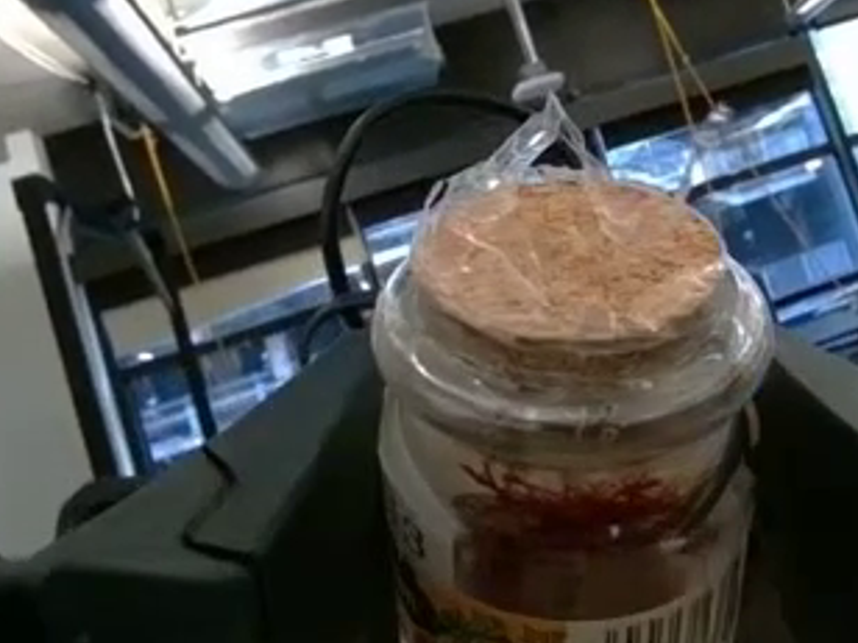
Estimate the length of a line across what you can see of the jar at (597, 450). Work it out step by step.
Actual size: about 3.4 cm
Edges: (380, 450), (742, 450)
Size in the image = 742 - 380 = 362 px
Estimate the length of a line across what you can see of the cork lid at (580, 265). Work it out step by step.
Actual size: about 3.0 cm
Edges: (413, 265), (722, 265)
Size in the image = 722 - 413 = 309 px
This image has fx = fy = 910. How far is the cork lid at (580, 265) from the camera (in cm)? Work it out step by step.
Depth = focal length * actual size / size in the image = 910 * 3.0 / 309 = 8.8 cm
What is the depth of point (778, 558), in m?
0.091
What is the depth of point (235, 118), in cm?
437.9
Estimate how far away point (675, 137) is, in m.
5.014
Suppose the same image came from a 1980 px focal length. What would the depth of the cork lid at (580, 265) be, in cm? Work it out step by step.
Depth = focal length * actual size / size in the image = 1980 * 3.0 / 309 = 19.2 cm
